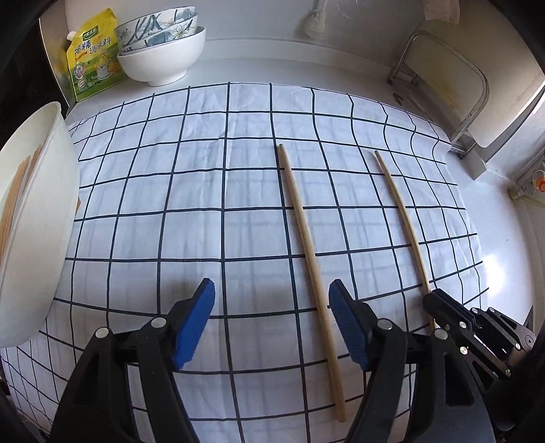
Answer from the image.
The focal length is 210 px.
larger camera distance the spot at (172, 198) or the spot at (329, 77): The spot at (329, 77)
3D dist the spot at (127, 214) to the spot at (172, 198): 44 mm
depth reading for the spot at (127, 214): 145 mm
measured distance the spot at (160, 102) to the spot at (325, 293): 261 mm
